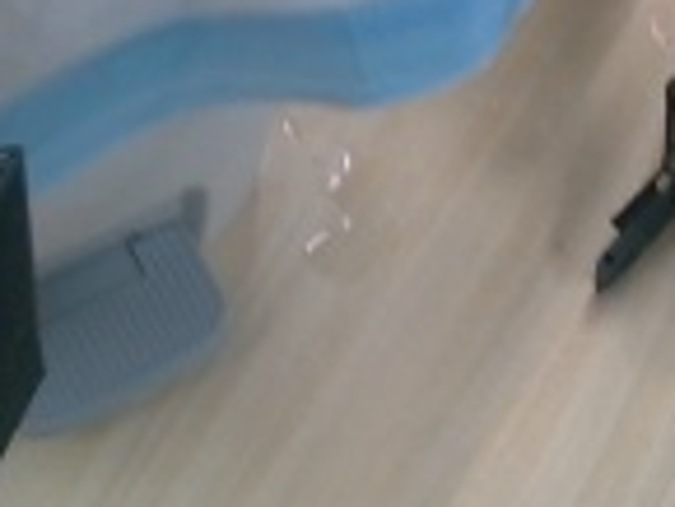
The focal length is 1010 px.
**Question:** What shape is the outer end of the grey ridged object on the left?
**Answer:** It is flat and broad with rounded corners.

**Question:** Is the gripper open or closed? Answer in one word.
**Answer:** Open

**Question:** Quick one: the spot at pixel (370, 393) or the spot at pixel (216, 95), which is farther out from the camera?
**Answer:** the spot at pixel (370, 393)

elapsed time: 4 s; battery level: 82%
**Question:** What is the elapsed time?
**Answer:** 4 seconds

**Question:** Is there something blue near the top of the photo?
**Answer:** Yes, a curved blue band runs across the top left.

